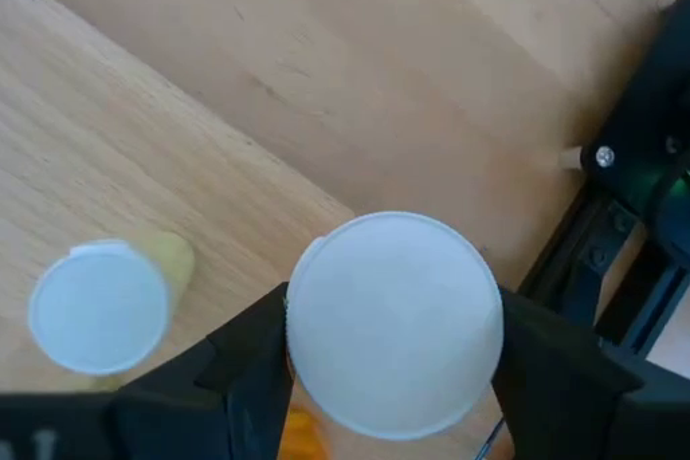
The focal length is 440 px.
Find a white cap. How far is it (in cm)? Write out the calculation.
Pixel: (395, 319)
Edges: (395, 212), (395, 439)
Apparent span = 439 - 212 = 227 px
Physical span ~ 4.5 cm
Distance = focal length * physical span / apparent span = 440 * 4.5 / 227 = 8.7 cm
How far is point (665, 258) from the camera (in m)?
0.232
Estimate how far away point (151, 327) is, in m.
0.093
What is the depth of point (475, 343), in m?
0.088
